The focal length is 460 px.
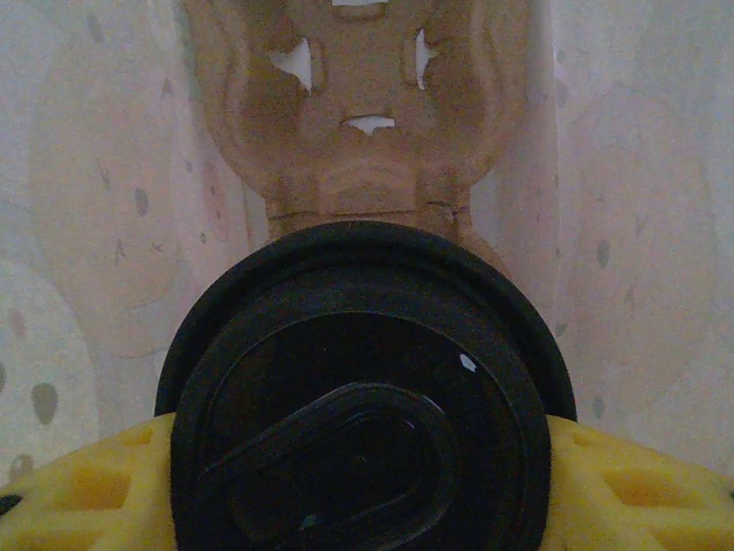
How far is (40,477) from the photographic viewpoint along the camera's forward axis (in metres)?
0.067

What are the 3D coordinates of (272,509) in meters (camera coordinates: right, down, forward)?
(-0.017, 0.041, 0.080)

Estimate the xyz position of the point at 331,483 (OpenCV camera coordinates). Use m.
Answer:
(-0.006, 0.037, 0.082)

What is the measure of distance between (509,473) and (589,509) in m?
0.012

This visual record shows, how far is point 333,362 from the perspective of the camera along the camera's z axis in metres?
0.082

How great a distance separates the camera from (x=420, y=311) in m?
0.080

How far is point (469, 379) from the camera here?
0.264ft

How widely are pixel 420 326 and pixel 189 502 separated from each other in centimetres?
4.8

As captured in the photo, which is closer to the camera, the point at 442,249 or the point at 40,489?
the point at 40,489

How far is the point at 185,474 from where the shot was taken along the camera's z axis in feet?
0.246

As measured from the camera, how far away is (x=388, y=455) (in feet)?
0.268

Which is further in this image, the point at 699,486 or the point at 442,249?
the point at 442,249

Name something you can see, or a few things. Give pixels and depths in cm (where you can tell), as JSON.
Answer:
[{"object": "takeout coffee", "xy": [365, 391], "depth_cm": 8.0}, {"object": "brown pulp cup carrier", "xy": [365, 111]}]

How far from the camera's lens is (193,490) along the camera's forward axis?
0.242ft

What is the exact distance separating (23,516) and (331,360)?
0.047 metres

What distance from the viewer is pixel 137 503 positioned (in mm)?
63
